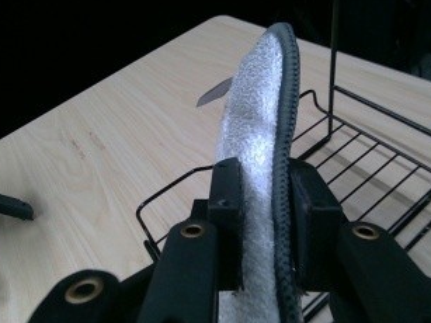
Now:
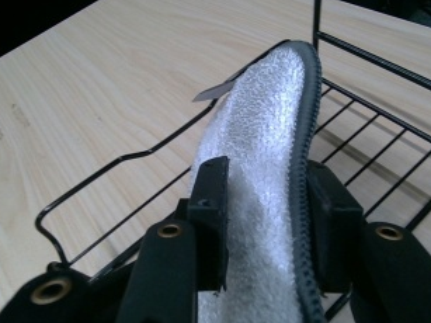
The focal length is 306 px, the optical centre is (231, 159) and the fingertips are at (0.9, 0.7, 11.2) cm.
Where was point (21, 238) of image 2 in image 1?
[107, 231]
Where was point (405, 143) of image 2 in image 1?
[396, 164]
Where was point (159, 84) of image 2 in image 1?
[207, 119]
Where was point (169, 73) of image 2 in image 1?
[214, 110]
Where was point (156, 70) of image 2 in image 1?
[204, 108]
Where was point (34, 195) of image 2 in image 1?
[114, 201]
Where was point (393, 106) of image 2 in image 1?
[390, 137]
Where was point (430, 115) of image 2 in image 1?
[417, 145]
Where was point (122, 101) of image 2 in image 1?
[179, 131]
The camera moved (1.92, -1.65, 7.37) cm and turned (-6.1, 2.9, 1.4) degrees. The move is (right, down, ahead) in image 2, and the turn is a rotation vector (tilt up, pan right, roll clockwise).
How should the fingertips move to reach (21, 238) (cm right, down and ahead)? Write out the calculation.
Match in image 1: (107, 231)
Lens distortion: small
Without the rotation = (107, 231) rotated by (6.1, -2.9, -1.4) degrees = (93, 202)
Parallax in x = 93 − 21 = 72 px
Pixels from centre = 93 − 231 = -138 px
Depth = (focal length × move right − pixels from centre × move ahead) / parallax = (306 × 1.92 − (-138) × 7.37) / 72 = (587.52 − (-1017.06)) / 72 = 1604.58 / 72 = 22.3 cm
Right of the camera = (x − centre x) × depth / focal length = (21 − 231) × 22.3 / 306 = -15.3 cm
Down from the camera = (y − centre y) × depth / focal length = (238 − 159) × 22.3 / 306 = 5.8 cm
Offset = (right, down, depth) − fingertips = (-15.3, 5.8, 22.3) − (0.9, 0.7, 11.2) = (-16.2, 5.1, 11.1) cm
Would the fingertips close on that exact spot? no
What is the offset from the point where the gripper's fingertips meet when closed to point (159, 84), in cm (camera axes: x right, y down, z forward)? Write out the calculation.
Match in image 1: (207, 119)
Lens distortion: small
Without the rotation = (207, 119) rotated by (6.1, -2.9, -1.4) degrees = (189, 86)
Parallax in x = 189 − 159 = 30 px
Pixels from centre = 189 − 231 = -42 px
Depth = (focal length × move right − pixels from centre × move ahead) / parallax = (306 × 1.92 − (-42) × 7.37) / 30 = (587.52 − (-309.54)) / 30 = 897.06 / 30 = 29.9 cm
Right of the camera = (x − centre x) × depth / focal length = (159 − 231) × 29.9 / 306 = -7.0 cm
Down from the camera = (y − centre y) × depth / focal length = (84 − 159) × 29.9 / 306 = -7.3 cm
Offset = (right, down, depth) − fingertips = (-7.0, -7.3, 29.9) − (0.9, 0.7, 11.2) = (-7.9, -8.0, 18.7) cm
Would the fingertips close on that exact spot? no
